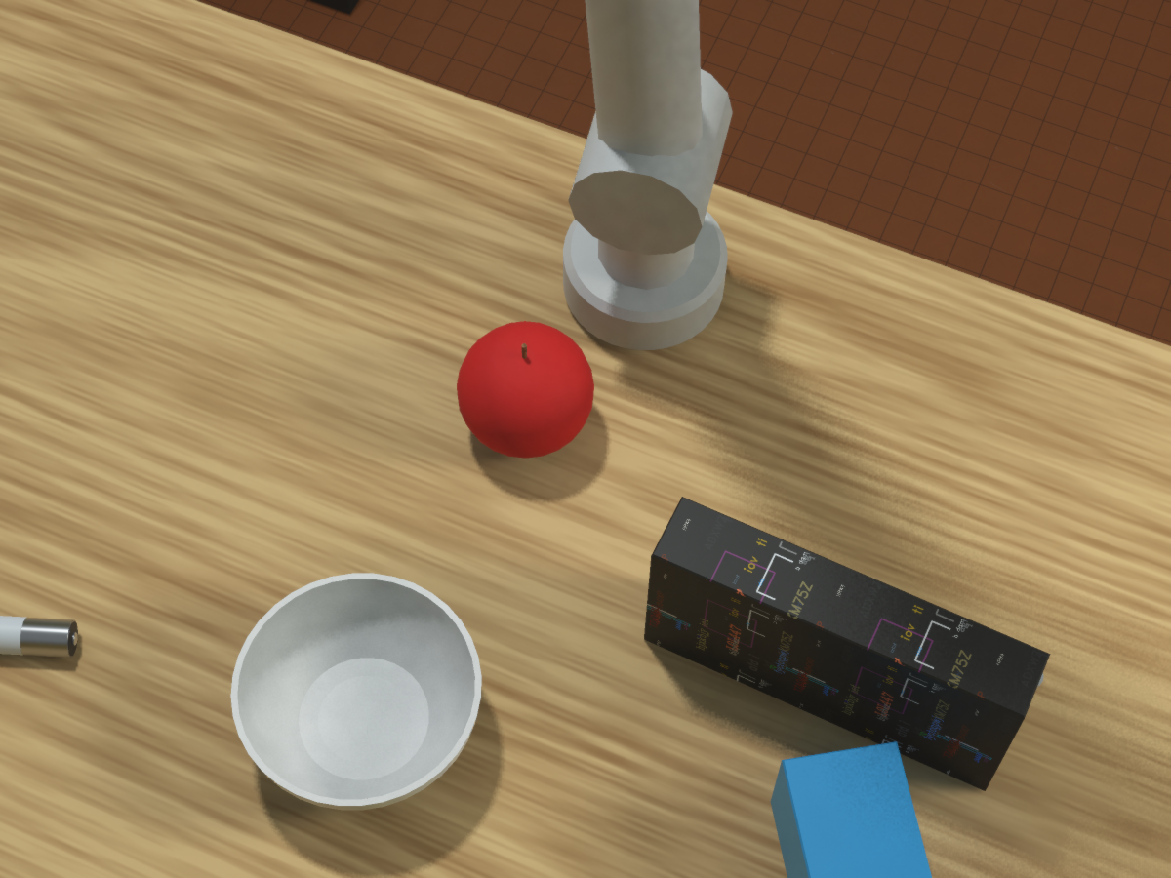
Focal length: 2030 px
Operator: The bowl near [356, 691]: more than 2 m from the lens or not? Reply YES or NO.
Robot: NO
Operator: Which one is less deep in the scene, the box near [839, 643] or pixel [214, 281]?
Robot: box near [839, 643]
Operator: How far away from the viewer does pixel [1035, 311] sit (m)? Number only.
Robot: 1.087
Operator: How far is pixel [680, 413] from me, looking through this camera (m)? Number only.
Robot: 1.055
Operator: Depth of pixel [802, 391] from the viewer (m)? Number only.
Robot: 1.062
